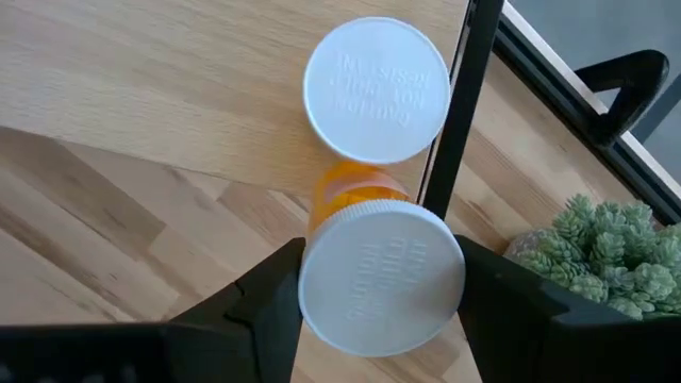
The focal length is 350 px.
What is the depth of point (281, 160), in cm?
16.9
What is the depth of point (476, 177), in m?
0.34
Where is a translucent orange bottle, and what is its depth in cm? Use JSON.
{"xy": [367, 182], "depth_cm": 12.1}
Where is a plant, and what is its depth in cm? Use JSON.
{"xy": [601, 254], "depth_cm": 24.6}
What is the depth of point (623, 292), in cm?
23.2
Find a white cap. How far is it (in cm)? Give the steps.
Location: (377, 76)
Opposite edges: (303, 90), (449, 90)
Apparent size = 449 - 303 = 146 px
Actual size ≈ 4.6 cm
Depth = focal length * actual size / apparent size = 350 * 4.6 / 146 = 11.0 cm
